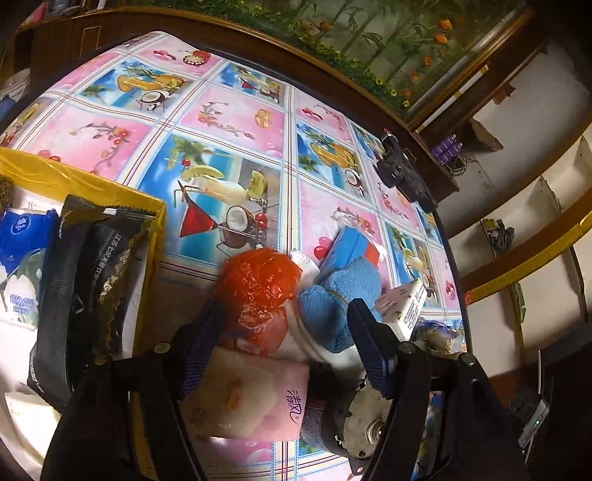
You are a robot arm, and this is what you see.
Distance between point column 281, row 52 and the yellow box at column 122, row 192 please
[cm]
approx. 106.2 cm

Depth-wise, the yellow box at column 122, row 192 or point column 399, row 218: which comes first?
the yellow box at column 122, row 192

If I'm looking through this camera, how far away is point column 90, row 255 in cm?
approx. 8.1 cm

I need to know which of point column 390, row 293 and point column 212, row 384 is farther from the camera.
point column 390, row 293

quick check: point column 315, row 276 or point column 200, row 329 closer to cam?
point column 200, row 329

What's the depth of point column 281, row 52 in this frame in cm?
approx. 76.5 cm

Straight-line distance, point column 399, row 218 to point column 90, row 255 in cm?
approx. 39.3 cm

